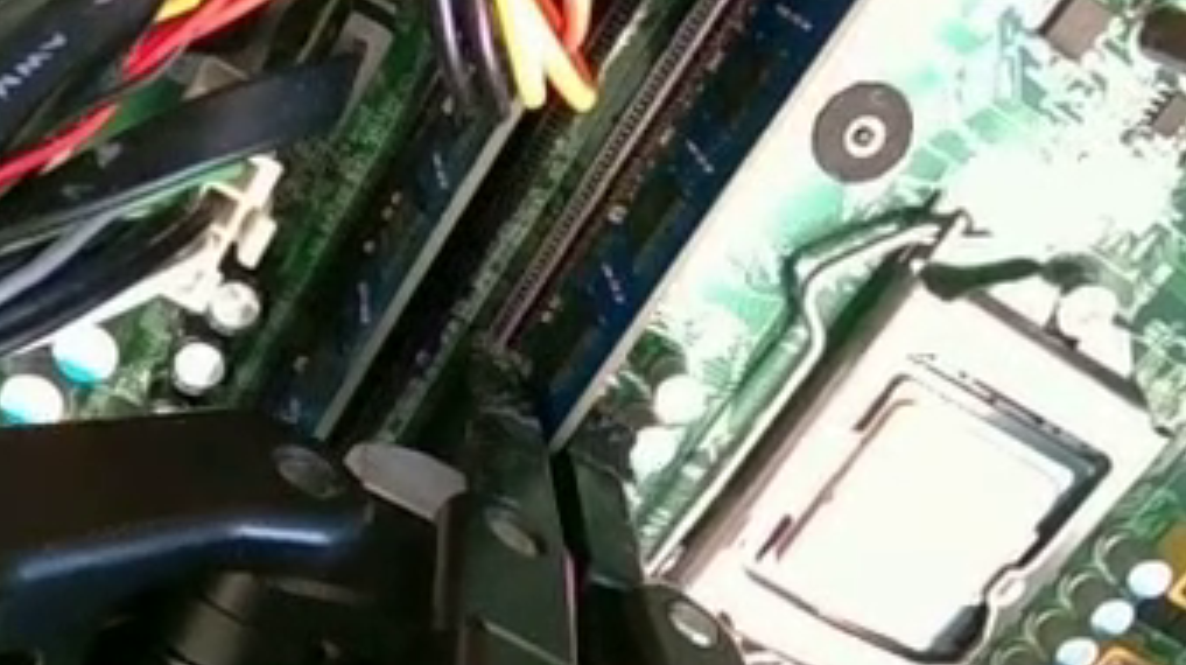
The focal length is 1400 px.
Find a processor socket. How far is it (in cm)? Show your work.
Location: (956, 446)
Endpoints: (778, 651), (1050, 340)
Apparent size = sqrt((1050 - 778)^2 + (651 - 340)^2) = 413 px
Physical size: about 5.4 cm
Distance from the camera = focal length * physical size / apparent size = 1400 * 5.4 / 413 = 18.3 cm
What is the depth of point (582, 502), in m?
0.14
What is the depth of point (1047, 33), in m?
0.16
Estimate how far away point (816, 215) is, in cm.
16.8
